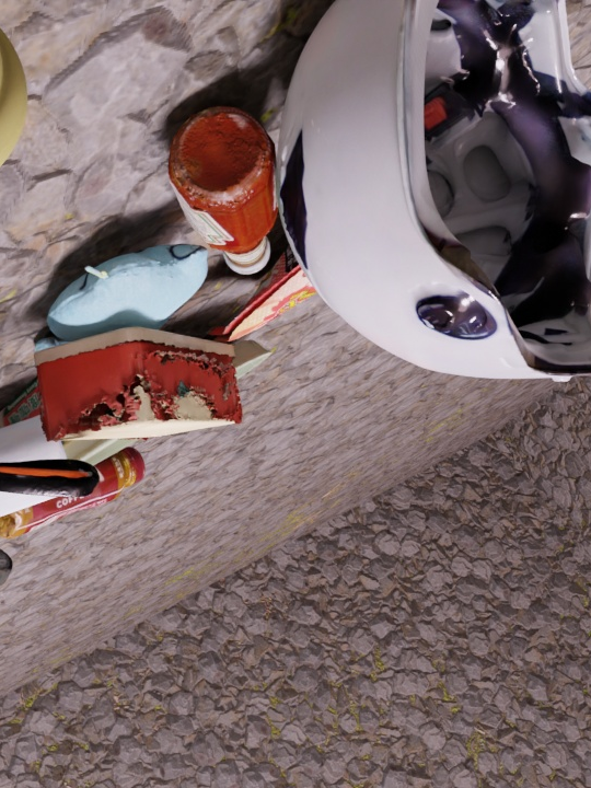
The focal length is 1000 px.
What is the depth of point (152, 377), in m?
0.672
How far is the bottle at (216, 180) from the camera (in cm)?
64.0
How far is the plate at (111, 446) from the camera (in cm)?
91.7
